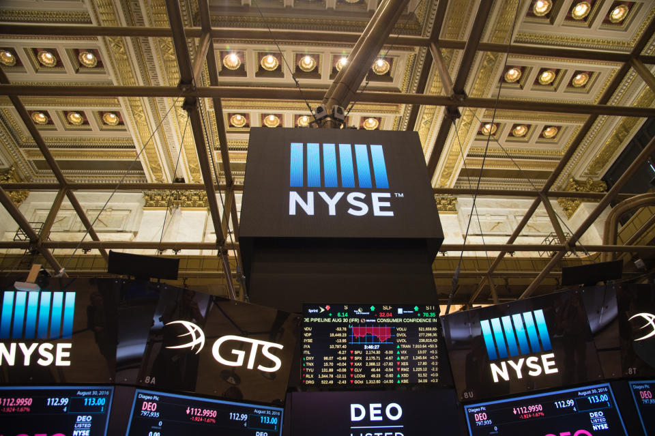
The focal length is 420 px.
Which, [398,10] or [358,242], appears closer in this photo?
[358,242]

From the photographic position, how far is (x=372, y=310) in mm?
4500

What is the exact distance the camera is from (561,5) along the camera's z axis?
13.7 m

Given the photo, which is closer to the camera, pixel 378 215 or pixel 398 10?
pixel 378 215

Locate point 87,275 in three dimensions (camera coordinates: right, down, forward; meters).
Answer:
(-9.03, 2.16, 15.73)

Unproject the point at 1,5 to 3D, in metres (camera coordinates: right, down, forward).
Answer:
(-10.70, -6.97, 13.72)

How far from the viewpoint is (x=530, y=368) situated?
4.49 metres

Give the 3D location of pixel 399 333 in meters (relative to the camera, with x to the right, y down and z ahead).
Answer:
(0.77, 1.23, 4.44)

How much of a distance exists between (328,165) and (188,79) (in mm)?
3378

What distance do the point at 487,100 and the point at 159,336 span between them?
24.9 feet

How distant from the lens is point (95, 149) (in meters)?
17.9

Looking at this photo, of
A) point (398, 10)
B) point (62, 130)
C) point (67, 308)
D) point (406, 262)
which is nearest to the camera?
point (67, 308)

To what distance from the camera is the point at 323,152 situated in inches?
231

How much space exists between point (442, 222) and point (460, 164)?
2.62 metres

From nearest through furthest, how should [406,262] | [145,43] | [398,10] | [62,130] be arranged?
[406,262], [398,10], [145,43], [62,130]

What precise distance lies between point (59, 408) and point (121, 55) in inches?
530

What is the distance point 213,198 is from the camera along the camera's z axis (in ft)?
31.2

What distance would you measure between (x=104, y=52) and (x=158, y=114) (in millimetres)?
2701

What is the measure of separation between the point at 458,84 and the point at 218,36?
16.7 ft

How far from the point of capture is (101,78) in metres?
15.1

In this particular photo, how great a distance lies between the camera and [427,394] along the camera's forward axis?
4.19 m

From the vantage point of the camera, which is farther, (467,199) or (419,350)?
(467,199)

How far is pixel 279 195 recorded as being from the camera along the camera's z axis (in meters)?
5.29
